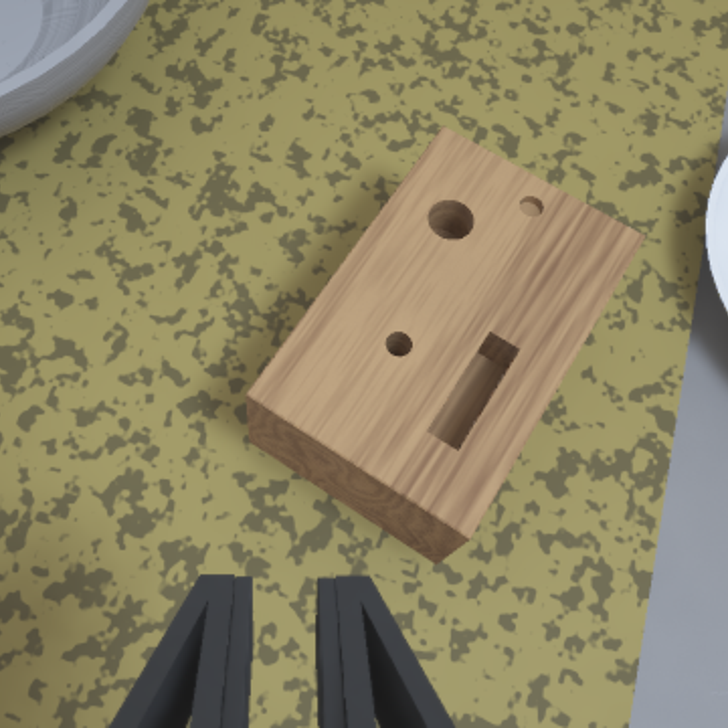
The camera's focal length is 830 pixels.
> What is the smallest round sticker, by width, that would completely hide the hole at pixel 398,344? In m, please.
0.007
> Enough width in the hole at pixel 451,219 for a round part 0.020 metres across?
No
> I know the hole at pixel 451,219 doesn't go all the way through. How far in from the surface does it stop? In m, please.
0.017
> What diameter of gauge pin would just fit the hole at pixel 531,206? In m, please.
0.007
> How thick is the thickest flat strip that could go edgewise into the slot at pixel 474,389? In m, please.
0.010
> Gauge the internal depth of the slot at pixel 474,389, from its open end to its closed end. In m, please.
0.015
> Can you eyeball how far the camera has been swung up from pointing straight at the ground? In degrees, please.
22
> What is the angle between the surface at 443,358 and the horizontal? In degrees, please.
0
